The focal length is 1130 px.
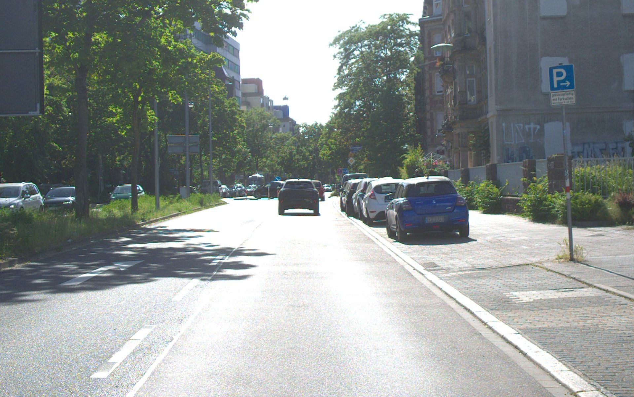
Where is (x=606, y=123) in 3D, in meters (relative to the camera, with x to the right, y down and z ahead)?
(14.10, -3.40, 54.66)

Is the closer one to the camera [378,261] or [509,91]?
[378,261]

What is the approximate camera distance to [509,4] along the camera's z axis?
180 ft

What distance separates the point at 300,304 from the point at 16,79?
12.6 metres

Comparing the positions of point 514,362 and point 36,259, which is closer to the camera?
point 514,362

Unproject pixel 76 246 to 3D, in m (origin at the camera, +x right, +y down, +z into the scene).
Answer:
(-5.11, 1.11, 24.29)

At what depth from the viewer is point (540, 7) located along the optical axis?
179 feet

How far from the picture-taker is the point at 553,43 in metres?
54.7

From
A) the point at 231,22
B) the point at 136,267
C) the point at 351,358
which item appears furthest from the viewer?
the point at 231,22

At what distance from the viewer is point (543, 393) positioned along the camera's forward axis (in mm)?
8309

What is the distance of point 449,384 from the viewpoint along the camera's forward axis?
28.2ft

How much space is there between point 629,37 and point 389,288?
4197 centimetres

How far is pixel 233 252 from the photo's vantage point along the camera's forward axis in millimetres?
23021

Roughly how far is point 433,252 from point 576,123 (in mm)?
33189

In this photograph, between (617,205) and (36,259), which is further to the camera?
(617,205)

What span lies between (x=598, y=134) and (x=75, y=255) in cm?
3744

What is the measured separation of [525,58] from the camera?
180 feet

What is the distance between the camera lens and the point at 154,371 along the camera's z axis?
9.03m

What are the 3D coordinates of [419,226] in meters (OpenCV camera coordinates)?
(2.49, 0.74, 26.93)

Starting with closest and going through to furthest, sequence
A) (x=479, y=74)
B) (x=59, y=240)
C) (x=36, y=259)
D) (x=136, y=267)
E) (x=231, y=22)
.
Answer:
1. (x=136, y=267)
2. (x=36, y=259)
3. (x=59, y=240)
4. (x=231, y=22)
5. (x=479, y=74)

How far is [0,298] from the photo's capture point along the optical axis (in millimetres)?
14418

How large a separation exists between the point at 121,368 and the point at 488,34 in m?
52.8

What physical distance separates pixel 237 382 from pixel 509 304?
6072mm
